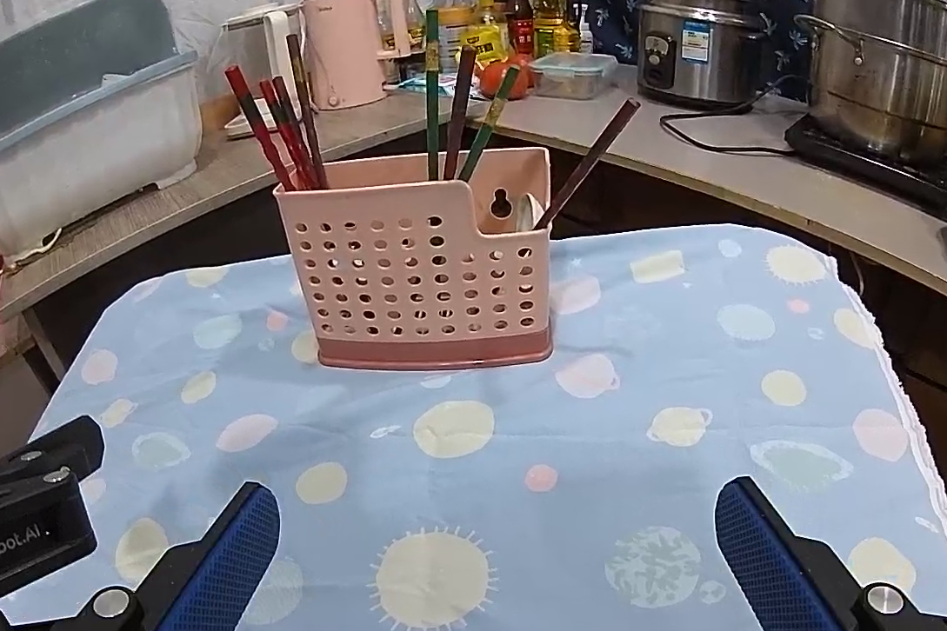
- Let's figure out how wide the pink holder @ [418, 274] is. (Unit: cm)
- I'd say 17.9 cm.
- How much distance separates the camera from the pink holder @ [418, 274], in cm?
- Depth: 36.0 cm.
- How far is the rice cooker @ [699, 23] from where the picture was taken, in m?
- About 0.778 m.
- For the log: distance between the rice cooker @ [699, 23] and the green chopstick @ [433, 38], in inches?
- About 29.0 in apart.
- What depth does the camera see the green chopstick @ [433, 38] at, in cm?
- The depth is 27.8 cm.
